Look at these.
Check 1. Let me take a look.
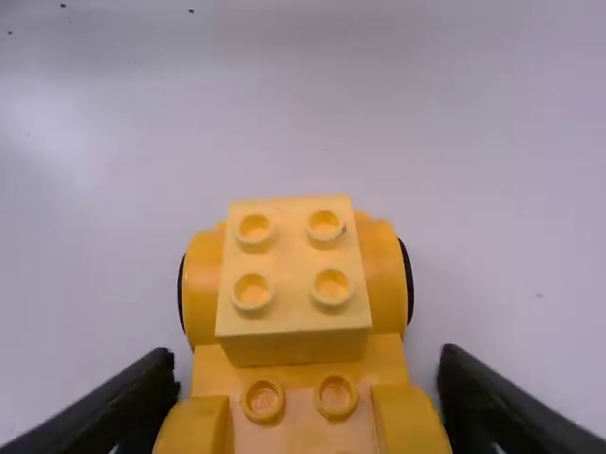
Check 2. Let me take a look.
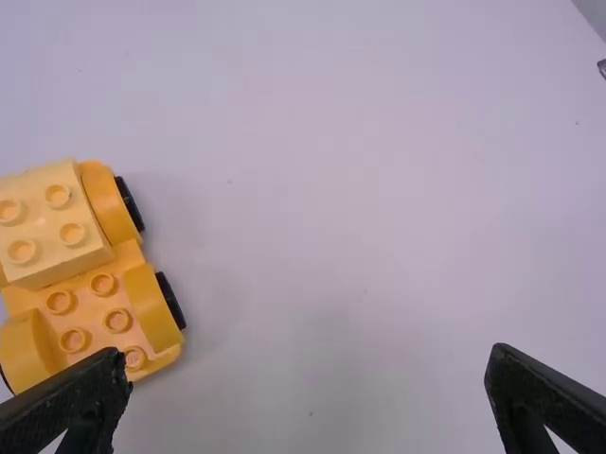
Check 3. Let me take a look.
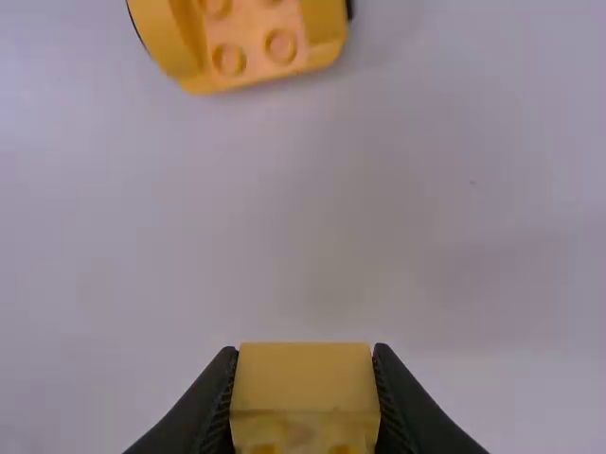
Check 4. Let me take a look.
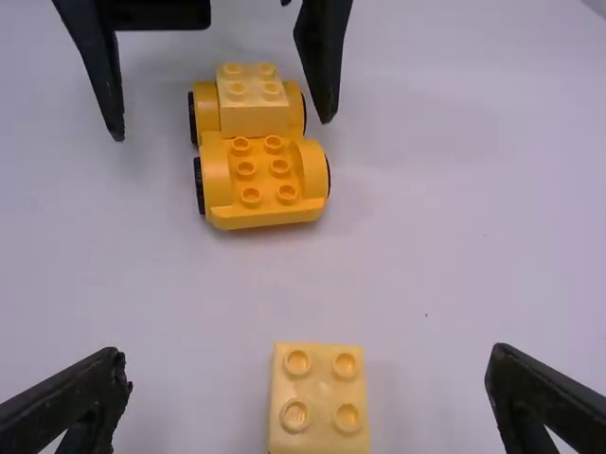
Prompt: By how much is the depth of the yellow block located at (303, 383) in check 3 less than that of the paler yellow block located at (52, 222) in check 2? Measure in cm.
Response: 5.2 cm.

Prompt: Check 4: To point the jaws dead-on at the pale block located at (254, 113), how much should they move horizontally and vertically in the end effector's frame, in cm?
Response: 2.5 cm left, 4.7 cm up.

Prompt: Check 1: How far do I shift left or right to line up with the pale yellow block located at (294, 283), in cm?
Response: 0.3 cm left.

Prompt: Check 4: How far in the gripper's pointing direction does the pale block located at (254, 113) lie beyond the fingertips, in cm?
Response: Around 11.1 cm.

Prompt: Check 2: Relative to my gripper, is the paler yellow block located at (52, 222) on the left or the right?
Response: Left.

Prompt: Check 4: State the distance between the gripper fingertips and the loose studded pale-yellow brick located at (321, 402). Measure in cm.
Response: Around 3.5 cm.

